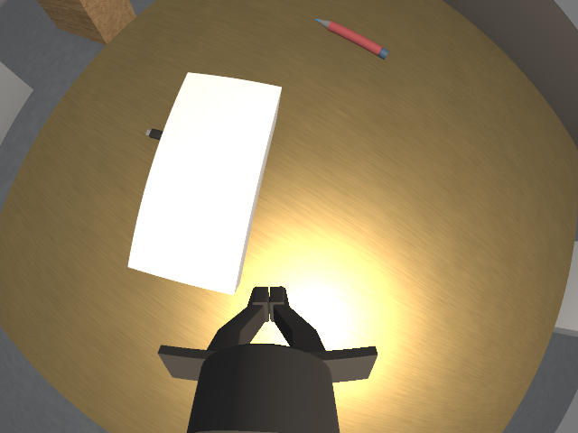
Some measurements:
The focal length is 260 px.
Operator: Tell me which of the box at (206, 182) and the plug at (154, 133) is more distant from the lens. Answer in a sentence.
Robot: Of the box at (206, 182) and the plug at (154, 133), the camera is farther from the plug.
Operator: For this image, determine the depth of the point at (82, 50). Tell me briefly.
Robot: The camera depth at the point at (82, 50) is 1042 millimeters.
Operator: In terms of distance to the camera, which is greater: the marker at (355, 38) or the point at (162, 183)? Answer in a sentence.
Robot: Of the marker at (355, 38) and the point at (162, 183), the one with the larger depth is the marker at (355, 38).
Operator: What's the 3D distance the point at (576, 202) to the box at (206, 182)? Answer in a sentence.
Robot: The real-world distance between the point at (576, 202) and the box at (206, 182) is approximately 876 millimeters.
